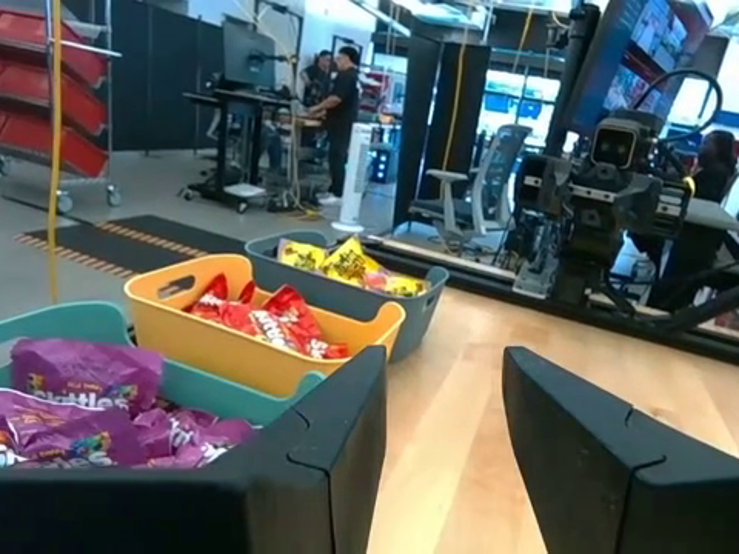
Need the closer of the point at (x=471, y=93) and the point at (x=571, y=97) to the camera.
Answer: The point at (x=571, y=97) is nearer.
depth from camera for the point at (x=442, y=428)
Answer: About 0.41m from the camera.
How far back from the lens is the point at (x=125, y=151)?
Answer: Approximately 5.49m.
What is the distance between the camera and the point at (x=602, y=102)?
Answer: About 1.13m from the camera.
What is the distance between the camera and the point at (x=205, y=191)?
Answer: Roughly 4.79m.
Please report the distance between the lens and the point at (x=46, y=277).
Answer: Close to 2.69m.
distance from the point at (x=571, y=97) to the point at (x=602, y=102)?
Answer: Estimated: 0.11m.
